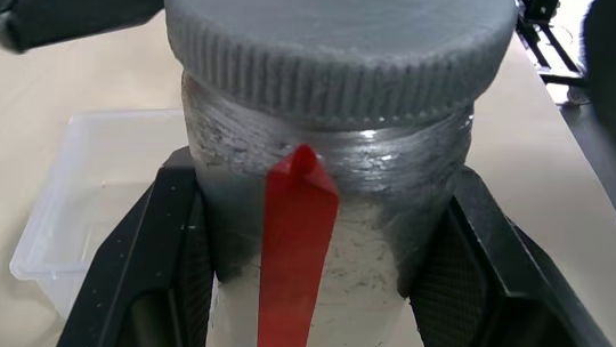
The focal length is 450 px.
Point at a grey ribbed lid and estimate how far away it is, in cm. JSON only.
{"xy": [406, 13], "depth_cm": 5.7}
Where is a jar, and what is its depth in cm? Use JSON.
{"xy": [356, 18], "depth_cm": 5.5}
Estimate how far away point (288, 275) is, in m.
0.065
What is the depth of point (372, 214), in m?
0.060
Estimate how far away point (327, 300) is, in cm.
6.9
